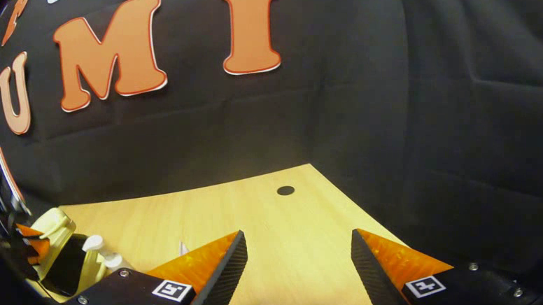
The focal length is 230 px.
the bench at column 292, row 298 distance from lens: 30.4 cm
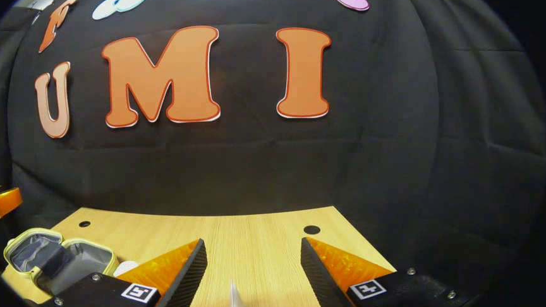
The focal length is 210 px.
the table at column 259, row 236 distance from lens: 54.5 cm
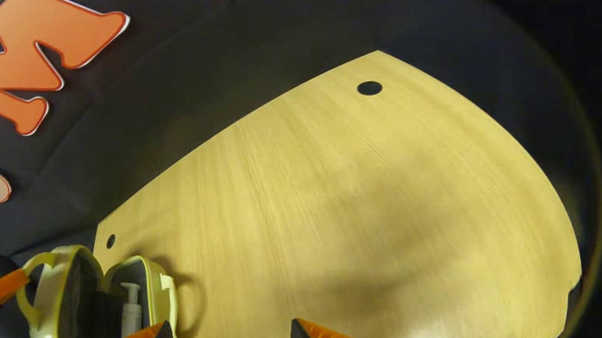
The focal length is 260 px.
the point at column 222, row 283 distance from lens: 38.9 cm
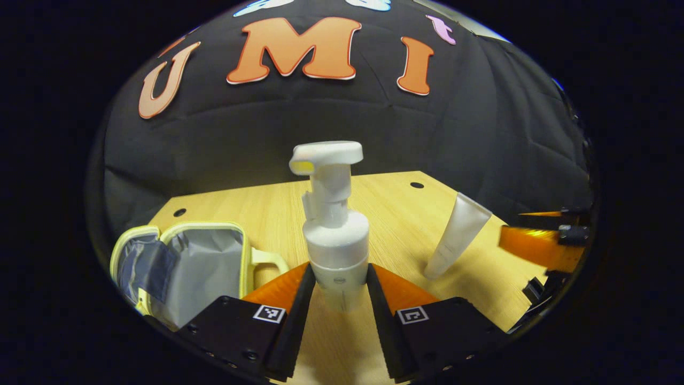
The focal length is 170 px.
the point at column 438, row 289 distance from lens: 22.1 cm
